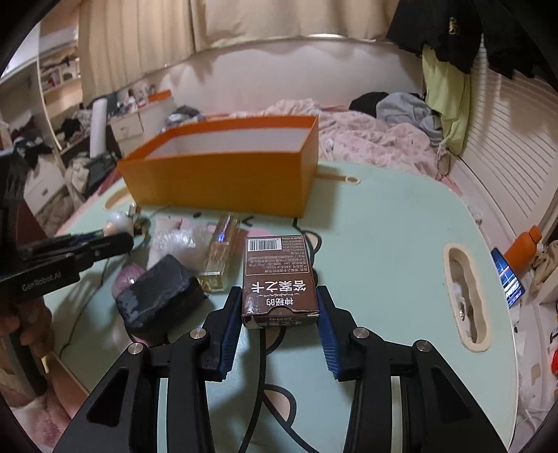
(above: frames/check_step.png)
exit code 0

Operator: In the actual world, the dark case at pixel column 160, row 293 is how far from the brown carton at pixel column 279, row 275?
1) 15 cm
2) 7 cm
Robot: 2
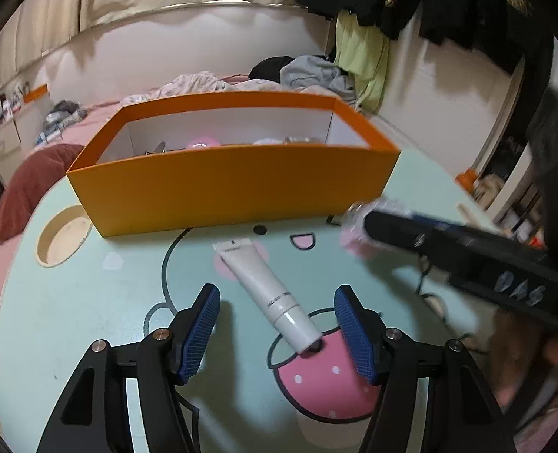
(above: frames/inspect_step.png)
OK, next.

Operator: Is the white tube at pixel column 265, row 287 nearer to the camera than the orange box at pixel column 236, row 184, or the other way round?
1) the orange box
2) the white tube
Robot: 2
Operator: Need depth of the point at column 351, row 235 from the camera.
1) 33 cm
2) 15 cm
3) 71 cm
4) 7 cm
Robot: 2
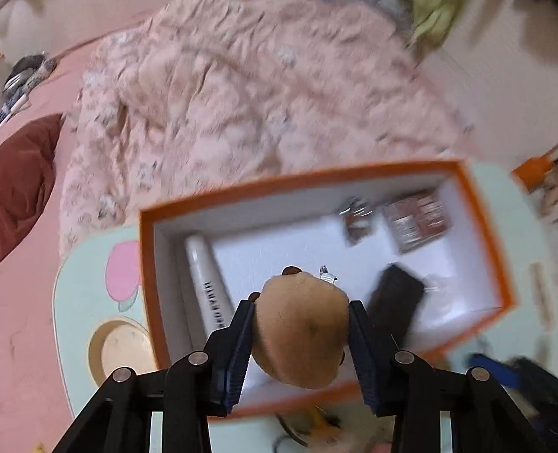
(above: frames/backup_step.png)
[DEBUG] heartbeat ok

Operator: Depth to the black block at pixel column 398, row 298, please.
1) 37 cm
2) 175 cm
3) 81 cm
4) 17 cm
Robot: 4
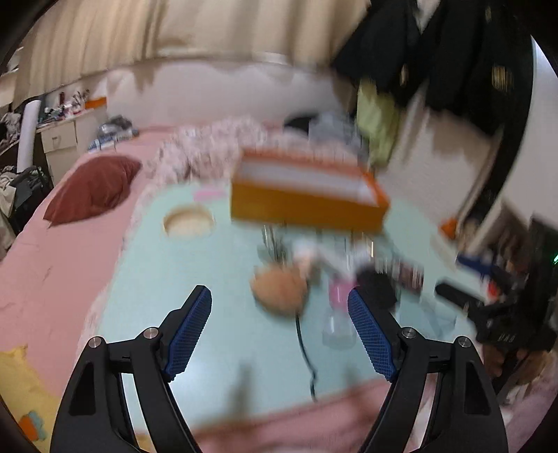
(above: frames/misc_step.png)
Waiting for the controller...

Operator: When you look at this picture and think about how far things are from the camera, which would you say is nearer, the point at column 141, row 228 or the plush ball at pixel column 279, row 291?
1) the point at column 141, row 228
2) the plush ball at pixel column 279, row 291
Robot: 2
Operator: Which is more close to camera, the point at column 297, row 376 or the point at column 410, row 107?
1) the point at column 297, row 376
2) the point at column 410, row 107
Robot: 1
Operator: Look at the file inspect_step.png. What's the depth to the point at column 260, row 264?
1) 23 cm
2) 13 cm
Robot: 2
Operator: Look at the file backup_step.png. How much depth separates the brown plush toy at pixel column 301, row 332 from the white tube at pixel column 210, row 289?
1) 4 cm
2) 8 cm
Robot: 2
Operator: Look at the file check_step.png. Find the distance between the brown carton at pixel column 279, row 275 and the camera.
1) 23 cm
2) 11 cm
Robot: 2
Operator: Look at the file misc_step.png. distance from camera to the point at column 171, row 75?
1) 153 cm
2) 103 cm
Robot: 2
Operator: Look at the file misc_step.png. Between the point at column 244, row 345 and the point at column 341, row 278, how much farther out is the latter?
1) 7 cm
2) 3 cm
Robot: 1
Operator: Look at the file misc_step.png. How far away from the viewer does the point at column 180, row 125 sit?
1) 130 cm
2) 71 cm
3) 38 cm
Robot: 1
